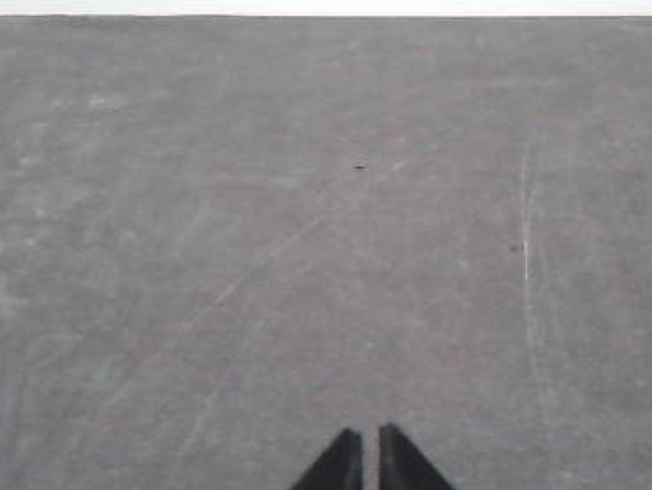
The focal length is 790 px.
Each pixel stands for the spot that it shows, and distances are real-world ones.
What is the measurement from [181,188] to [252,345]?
142mm

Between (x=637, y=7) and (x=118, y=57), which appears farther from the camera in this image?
(x=637, y=7)

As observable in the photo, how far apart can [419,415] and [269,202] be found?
17.1cm

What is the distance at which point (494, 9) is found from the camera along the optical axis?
69.1 cm

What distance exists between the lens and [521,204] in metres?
0.418

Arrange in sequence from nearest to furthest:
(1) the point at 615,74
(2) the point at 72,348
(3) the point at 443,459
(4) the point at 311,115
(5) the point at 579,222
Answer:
(3) the point at 443,459
(2) the point at 72,348
(5) the point at 579,222
(4) the point at 311,115
(1) the point at 615,74

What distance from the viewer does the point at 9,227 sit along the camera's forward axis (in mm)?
402

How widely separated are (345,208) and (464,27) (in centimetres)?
32.9

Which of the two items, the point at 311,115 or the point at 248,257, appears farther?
the point at 311,115

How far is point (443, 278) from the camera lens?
360 mm

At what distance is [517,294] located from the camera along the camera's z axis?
0.349 meters

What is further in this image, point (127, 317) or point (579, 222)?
point (579, 222)

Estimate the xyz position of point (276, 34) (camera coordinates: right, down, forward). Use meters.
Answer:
(-0.040, -0.173, 0.662)

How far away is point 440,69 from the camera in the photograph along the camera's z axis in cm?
59.2

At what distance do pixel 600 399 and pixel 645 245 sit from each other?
120 millimetres

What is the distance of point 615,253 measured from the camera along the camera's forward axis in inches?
14.82

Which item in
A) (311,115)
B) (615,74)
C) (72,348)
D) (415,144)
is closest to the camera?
(72,348)

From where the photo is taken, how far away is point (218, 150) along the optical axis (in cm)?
47.4

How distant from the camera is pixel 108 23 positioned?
68.3cm

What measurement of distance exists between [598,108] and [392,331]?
28.4cm

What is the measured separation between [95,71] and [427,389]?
0.397m

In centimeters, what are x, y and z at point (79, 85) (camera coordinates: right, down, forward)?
(-16.9, -11.0, 56.3)

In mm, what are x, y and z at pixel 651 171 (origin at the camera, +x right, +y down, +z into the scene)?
(186, -42, 449)
